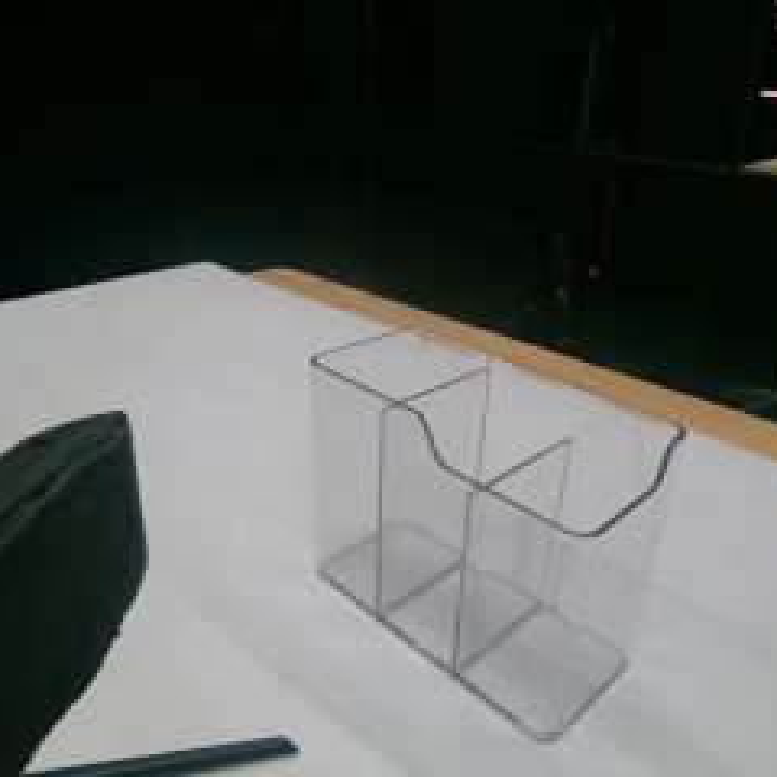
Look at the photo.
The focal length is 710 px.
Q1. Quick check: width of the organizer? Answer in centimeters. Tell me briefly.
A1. Just about 13.1 cm.

